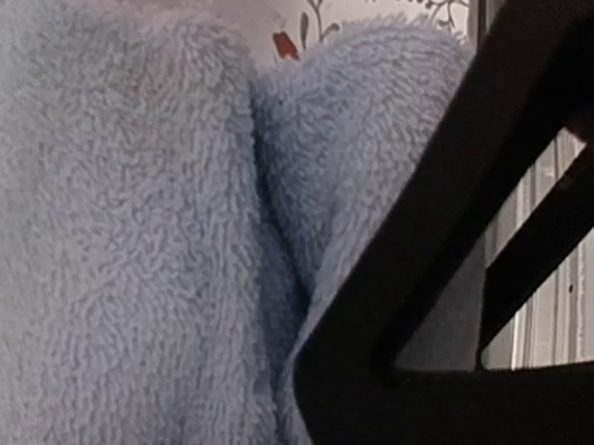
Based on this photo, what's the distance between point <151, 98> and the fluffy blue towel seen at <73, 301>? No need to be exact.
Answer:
4 cm
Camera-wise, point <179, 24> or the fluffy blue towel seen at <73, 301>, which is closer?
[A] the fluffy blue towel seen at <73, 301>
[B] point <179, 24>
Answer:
[A]
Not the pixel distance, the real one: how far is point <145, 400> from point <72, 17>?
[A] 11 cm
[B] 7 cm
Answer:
[B]
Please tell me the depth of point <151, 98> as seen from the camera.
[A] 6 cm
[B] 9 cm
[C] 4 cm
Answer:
[B]
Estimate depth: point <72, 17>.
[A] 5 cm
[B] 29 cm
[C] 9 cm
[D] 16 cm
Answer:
[C]
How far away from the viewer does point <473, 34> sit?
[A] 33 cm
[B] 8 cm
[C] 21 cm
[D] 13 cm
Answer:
[C]
